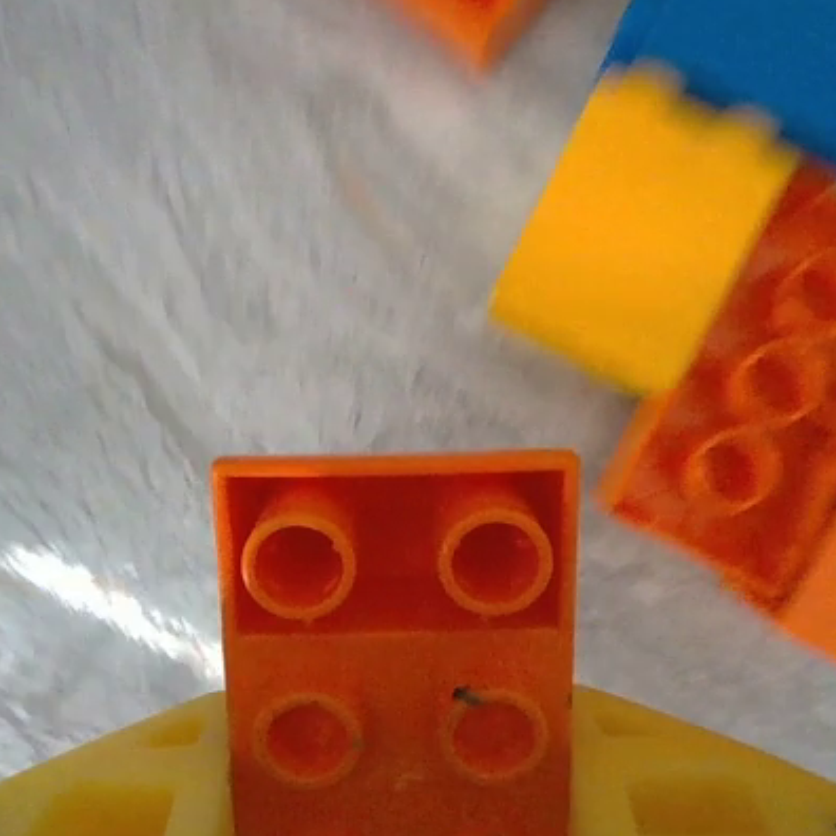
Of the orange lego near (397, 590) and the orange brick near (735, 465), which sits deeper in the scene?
orange brick
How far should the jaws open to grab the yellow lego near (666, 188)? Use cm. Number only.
3.1
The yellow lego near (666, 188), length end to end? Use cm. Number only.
4.3
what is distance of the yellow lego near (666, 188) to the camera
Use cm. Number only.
12.4
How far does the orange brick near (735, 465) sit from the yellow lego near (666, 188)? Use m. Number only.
0.046
